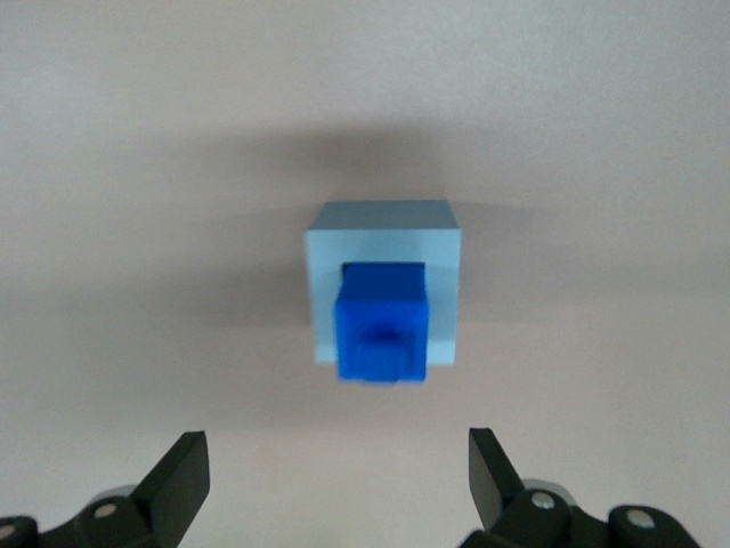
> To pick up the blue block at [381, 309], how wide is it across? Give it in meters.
0.045 metres
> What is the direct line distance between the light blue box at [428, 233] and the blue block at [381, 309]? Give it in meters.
0.064 metres
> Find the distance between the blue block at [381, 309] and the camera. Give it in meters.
0.217 metres
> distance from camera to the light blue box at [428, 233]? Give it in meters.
0.256 metres
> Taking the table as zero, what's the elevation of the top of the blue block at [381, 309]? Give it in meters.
0.140 metres
